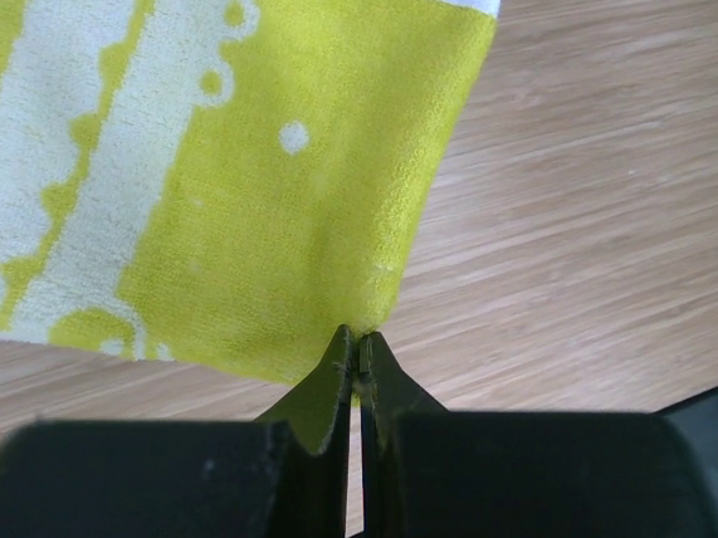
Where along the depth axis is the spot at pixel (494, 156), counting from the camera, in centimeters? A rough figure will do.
20cm, roughly.
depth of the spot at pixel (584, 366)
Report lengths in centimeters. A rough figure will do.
It's 25cm away.
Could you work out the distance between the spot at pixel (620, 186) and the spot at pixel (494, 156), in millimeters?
Close to 68mm.
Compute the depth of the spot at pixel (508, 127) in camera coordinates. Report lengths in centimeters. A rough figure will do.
Looks like 19cm.
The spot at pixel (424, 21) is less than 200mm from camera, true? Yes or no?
Yes
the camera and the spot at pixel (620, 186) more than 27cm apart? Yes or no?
No
